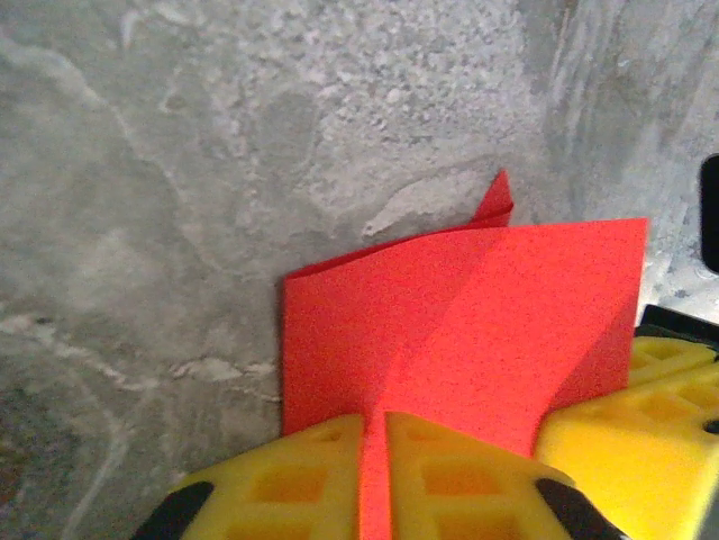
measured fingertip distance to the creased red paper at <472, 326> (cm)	3.3
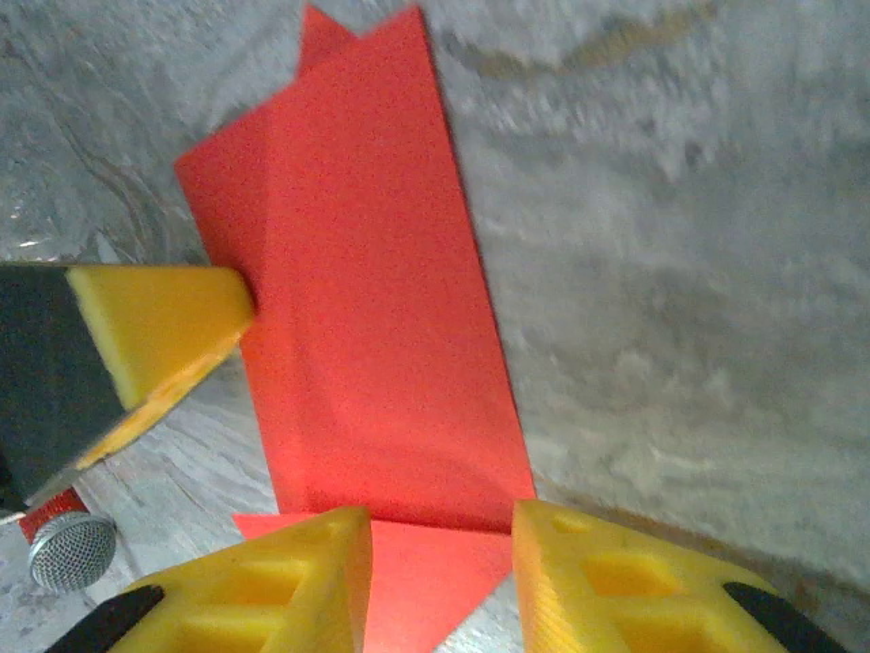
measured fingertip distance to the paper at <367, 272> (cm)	5.3
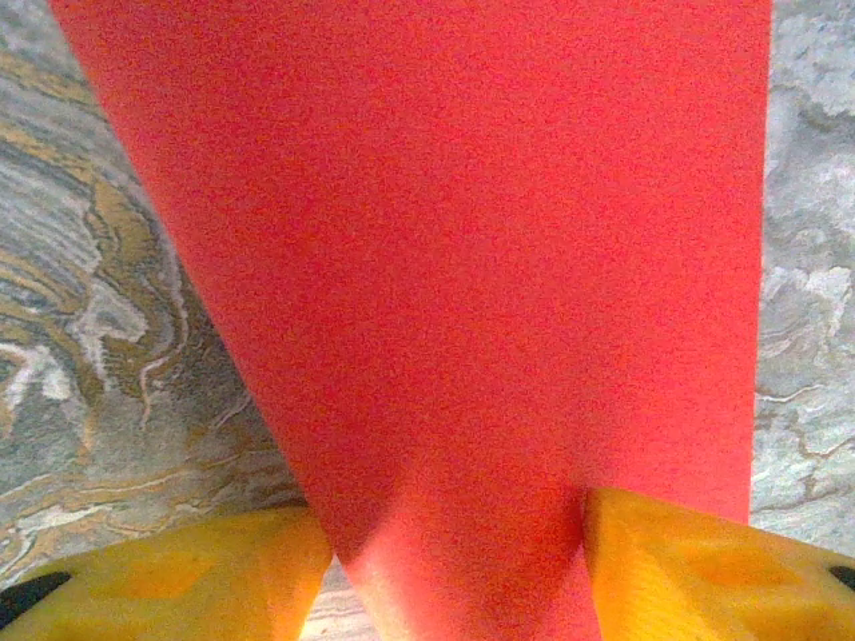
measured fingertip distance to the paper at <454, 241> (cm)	5.0
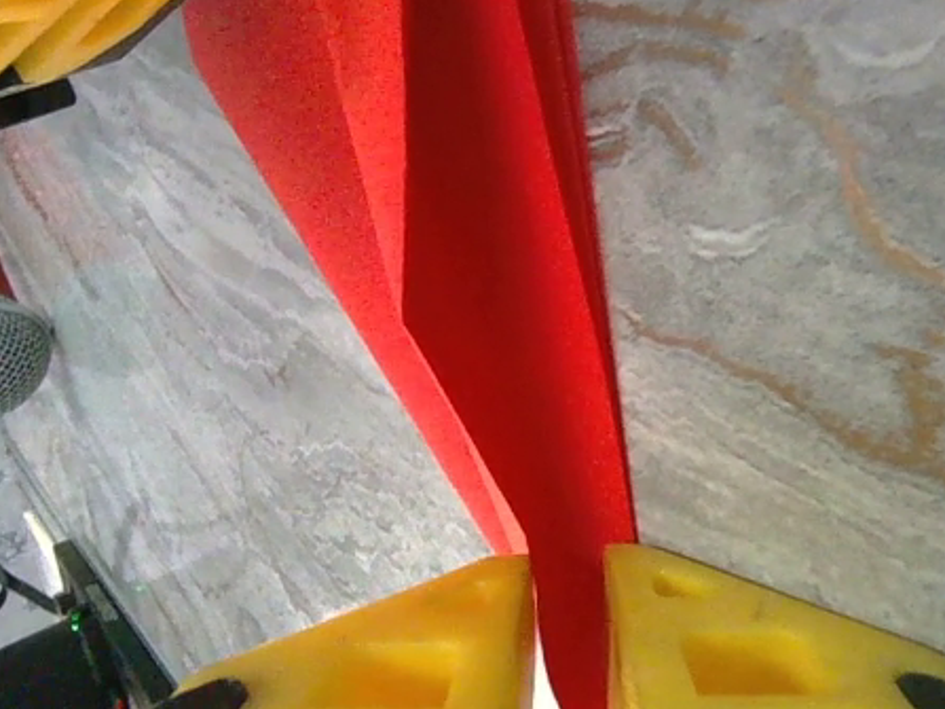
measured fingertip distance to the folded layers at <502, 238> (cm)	4.1
